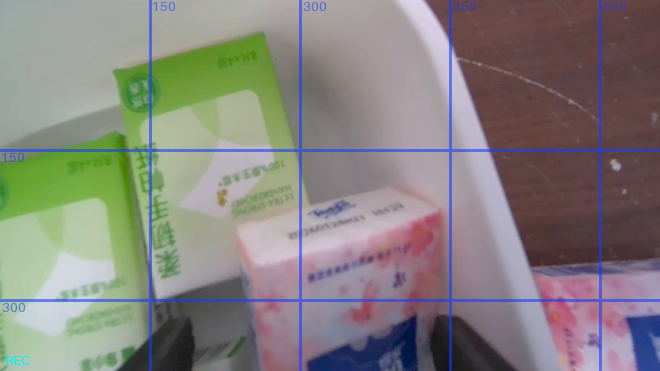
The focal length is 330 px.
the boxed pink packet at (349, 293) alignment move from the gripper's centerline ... 0.9cm to the right, then 2.2cm up
